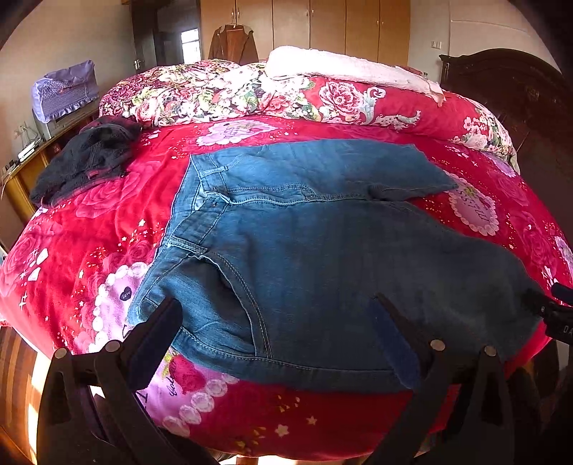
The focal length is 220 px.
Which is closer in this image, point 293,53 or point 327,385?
point 327,385

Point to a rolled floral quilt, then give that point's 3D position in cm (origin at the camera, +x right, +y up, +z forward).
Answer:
(251, 93), at (-7.4, 43.0, 57.5)

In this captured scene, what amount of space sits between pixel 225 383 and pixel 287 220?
0.21 meters

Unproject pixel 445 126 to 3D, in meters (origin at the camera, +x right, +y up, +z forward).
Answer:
(0.599, 0.378, 0.532)

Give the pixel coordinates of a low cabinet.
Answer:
[32,157]

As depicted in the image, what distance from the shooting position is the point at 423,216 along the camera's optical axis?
282 mm

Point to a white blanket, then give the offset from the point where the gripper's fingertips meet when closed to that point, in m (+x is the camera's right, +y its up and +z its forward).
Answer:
(344, 66), offset (0.216, 0.557, 0.387)

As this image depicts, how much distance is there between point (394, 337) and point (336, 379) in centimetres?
11.2

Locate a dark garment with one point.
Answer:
(82, 161)

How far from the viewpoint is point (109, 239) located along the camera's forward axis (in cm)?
28.7

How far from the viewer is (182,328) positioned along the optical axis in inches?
6.37

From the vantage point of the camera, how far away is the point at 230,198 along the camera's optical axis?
0.33 meters

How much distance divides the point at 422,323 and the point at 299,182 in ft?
0.85

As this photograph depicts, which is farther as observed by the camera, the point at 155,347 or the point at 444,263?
the point at 444,263

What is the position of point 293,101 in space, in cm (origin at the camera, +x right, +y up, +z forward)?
(5.4, 40.0, 58.1)

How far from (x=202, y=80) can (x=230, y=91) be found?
35.0cm

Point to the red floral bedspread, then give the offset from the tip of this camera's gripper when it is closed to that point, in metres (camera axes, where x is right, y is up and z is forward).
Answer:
(90, 229), offset (-0.346, 0.043, 0.174)

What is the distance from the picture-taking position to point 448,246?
23.7cm

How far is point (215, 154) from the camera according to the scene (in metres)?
0.43

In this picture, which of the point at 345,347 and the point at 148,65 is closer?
the point at 345,347

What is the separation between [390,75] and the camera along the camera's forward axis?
0.50 metres

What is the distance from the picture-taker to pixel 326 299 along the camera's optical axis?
0.20 metres
